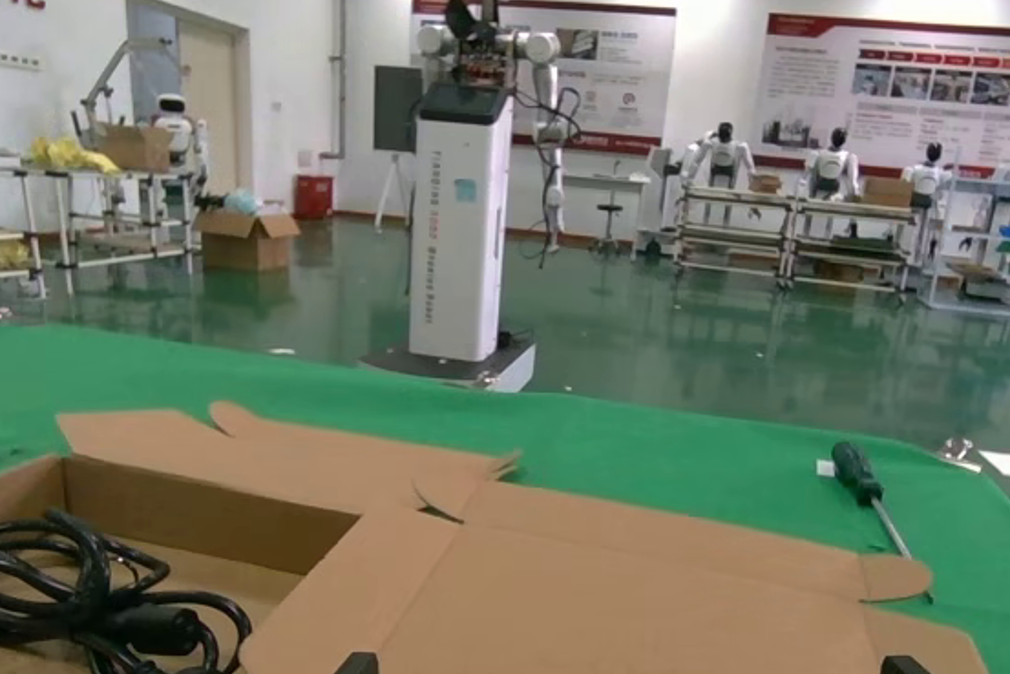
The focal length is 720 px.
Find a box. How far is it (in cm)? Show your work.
Position in the image: (240, 242)
Opposite edges: (203, 240), (291, 240)
Size in the image = 291 - 203 = 88 px
True size ≈ 61.3 cm
Depth = focal length × true size / size in the image = 720 × 61.3 / 88 = 501.5 cm
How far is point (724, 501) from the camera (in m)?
0.622
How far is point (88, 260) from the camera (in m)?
4.506
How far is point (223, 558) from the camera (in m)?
0.471
